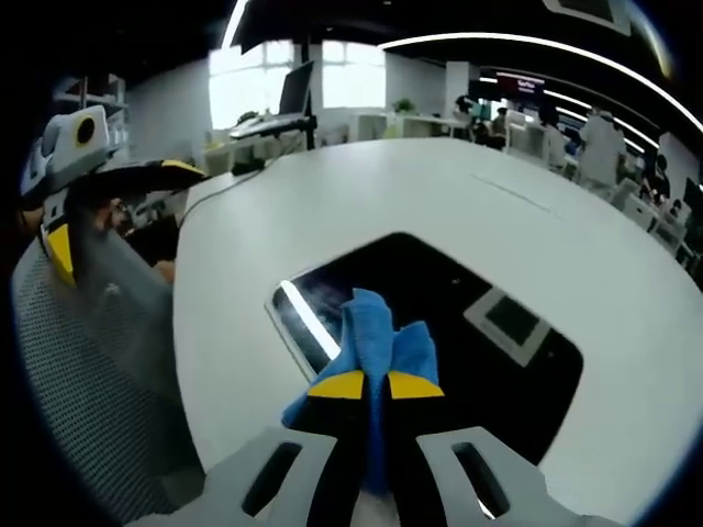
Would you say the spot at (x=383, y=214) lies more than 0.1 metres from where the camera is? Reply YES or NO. YES
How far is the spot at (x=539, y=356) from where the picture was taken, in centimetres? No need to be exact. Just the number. 12
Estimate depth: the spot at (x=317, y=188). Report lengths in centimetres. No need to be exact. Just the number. 38
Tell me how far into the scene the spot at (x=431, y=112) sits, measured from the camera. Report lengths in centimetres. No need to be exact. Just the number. 515
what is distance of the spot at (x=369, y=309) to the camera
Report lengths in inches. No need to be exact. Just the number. 5
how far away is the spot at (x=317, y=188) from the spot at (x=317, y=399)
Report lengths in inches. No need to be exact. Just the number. 14
